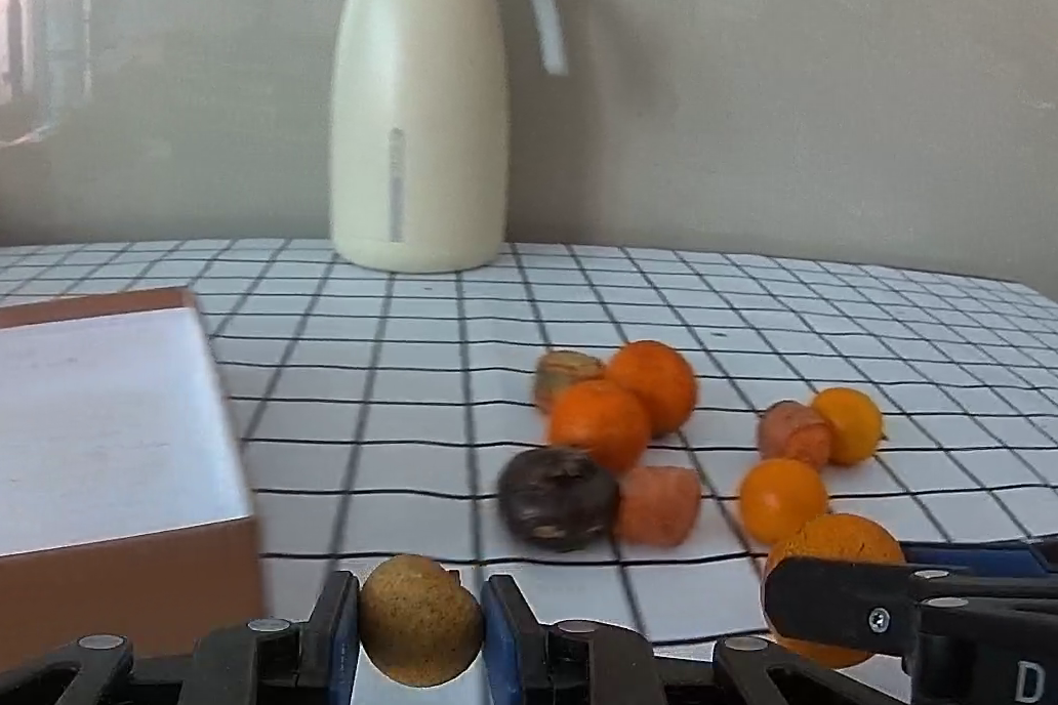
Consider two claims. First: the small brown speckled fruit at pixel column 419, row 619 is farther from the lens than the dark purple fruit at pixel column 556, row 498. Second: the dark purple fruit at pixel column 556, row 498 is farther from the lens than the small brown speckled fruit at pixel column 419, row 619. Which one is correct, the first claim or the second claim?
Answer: the second claim
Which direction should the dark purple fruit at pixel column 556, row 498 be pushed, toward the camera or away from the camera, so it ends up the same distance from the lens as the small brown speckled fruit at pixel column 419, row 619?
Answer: toward the camera
